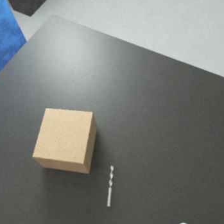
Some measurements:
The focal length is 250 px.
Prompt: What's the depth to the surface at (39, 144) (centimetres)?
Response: 36.6

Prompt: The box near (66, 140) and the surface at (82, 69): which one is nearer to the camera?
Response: box near (66, 140)

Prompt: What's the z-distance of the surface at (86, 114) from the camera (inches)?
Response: 15.2

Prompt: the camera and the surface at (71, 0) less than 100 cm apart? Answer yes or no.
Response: no

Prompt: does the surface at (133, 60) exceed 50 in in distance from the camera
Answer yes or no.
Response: no

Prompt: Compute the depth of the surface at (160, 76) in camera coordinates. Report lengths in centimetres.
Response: 47.6

